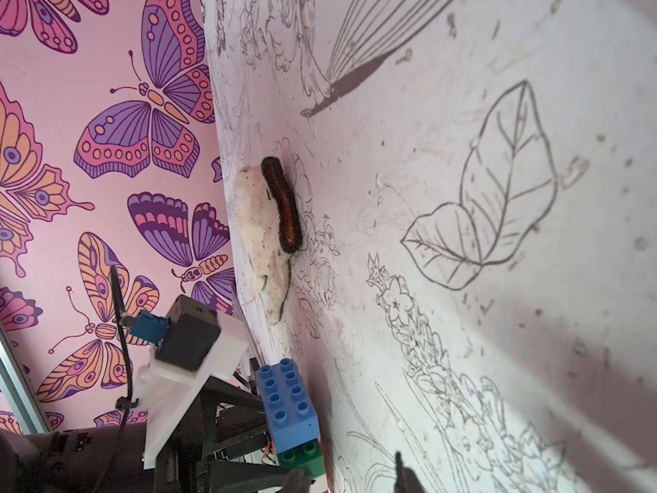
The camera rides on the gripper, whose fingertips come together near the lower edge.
| the blue brick seen at (292, 416) distance (gripper tips) | 16.2 cm |
| the green brick seen at (302, 455) distance (gripper tips) | 18.6 cm |
